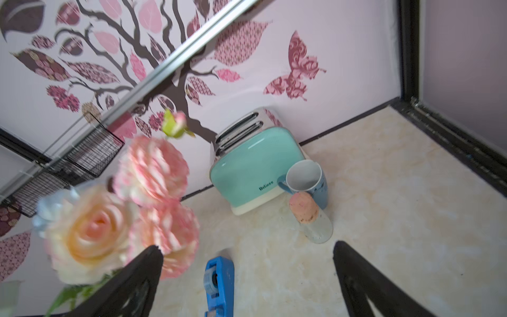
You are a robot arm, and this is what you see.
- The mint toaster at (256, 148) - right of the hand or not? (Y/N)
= Y
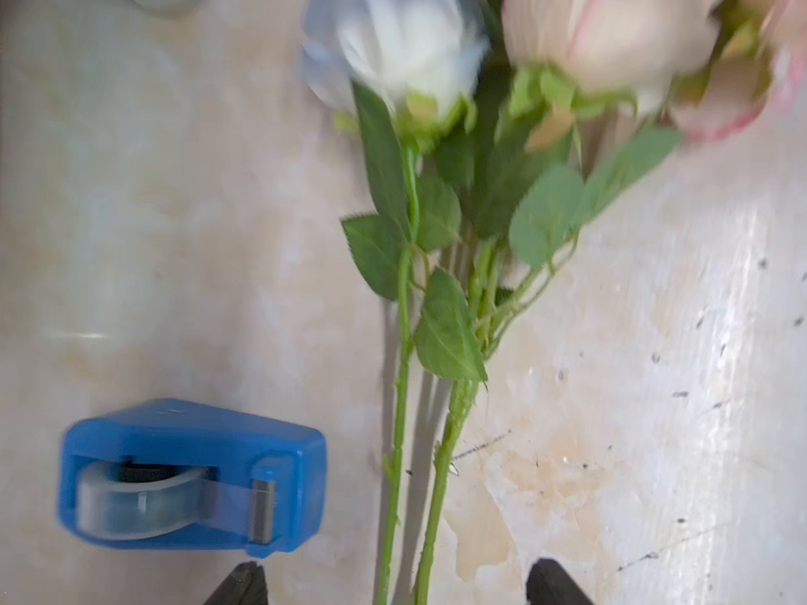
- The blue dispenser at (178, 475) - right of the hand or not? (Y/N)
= N
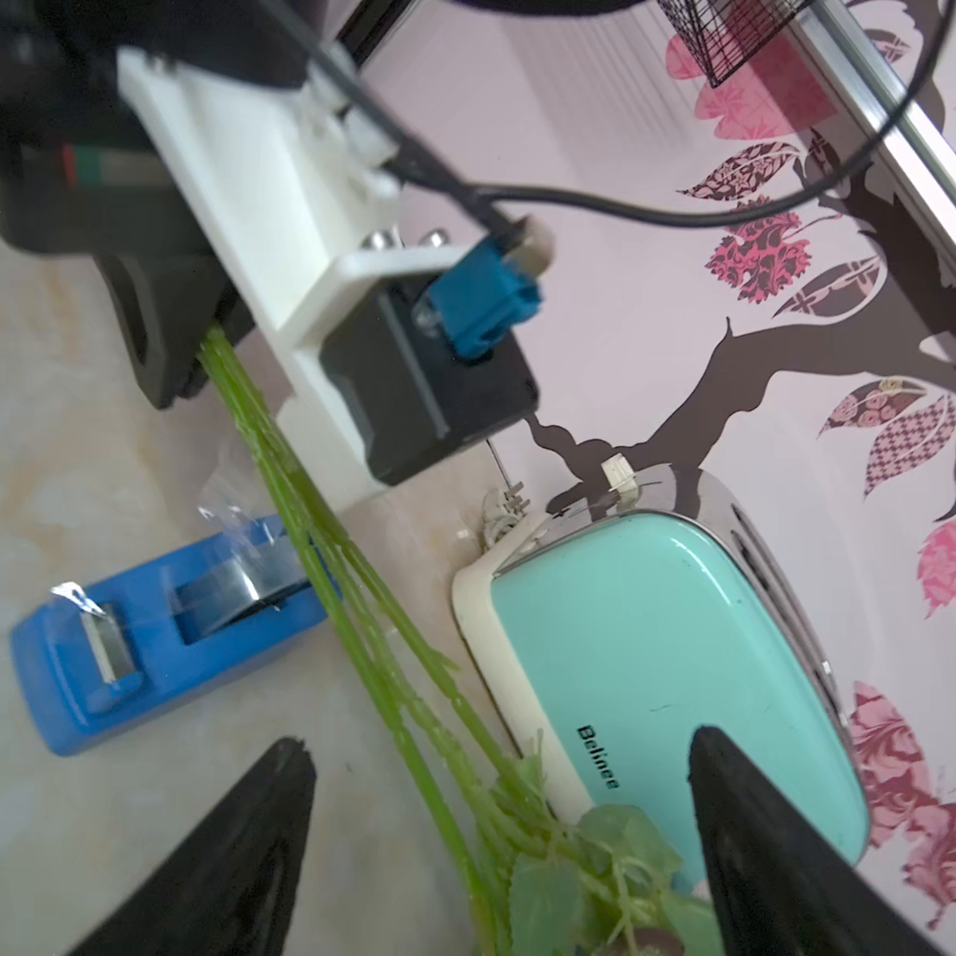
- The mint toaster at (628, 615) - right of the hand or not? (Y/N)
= Y
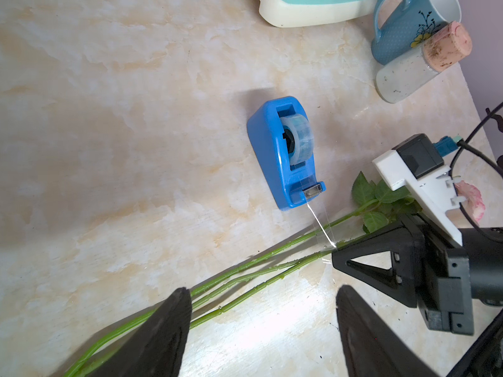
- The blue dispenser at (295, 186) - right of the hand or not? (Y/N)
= Y
